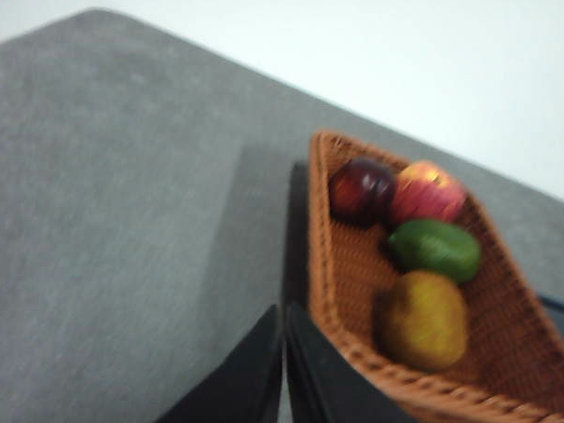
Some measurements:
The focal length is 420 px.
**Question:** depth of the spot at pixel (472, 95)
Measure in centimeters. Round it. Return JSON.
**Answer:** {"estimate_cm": 72}

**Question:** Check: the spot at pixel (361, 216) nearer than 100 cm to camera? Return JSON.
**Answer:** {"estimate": true}

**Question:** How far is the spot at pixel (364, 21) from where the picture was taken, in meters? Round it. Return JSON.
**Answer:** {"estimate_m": 0.66}

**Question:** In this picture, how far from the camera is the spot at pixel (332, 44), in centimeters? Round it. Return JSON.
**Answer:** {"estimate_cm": 68}

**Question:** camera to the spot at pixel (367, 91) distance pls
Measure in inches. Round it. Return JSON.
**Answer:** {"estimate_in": 28}

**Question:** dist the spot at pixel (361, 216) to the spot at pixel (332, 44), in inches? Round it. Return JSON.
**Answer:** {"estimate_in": 16}

